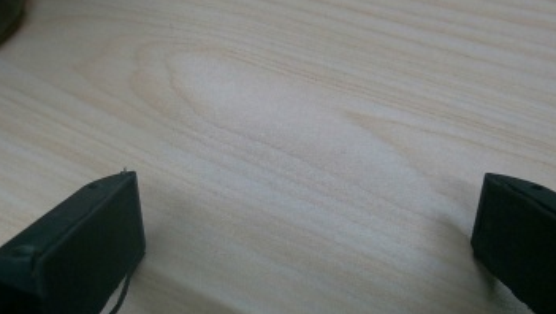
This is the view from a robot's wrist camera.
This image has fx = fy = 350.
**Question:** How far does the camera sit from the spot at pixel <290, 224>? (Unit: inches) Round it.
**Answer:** 4

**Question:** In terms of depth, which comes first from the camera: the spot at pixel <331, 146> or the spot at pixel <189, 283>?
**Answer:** spot at pixel <189, 283>

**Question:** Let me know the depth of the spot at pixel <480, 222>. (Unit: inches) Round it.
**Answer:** 3

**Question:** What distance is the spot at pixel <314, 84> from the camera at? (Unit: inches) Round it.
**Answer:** 5

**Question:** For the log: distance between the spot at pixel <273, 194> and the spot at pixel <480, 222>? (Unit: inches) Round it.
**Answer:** 2

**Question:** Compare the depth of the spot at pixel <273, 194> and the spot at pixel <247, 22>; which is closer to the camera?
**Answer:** spot at pixel <273, 194>

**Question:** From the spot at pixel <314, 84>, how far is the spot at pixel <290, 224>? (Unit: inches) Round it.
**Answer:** 2

